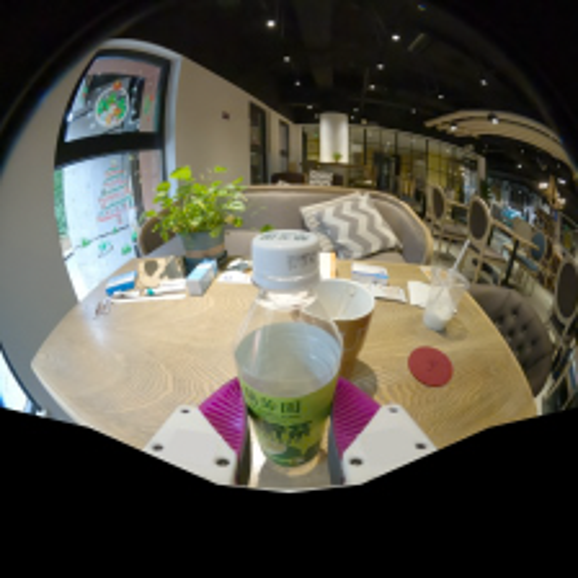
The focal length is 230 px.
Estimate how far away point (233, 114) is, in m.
2.319
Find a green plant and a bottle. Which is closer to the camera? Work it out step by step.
Green plant: pixel (194, 205), depth ≈ 50.8 cm
Bottle: pixel (287, 349), depth ≈ 9.0 cm
Depths: 9.0 < 50.8
Closer to the camera: bottle
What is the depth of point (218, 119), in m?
1.992
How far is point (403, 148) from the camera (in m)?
4.714
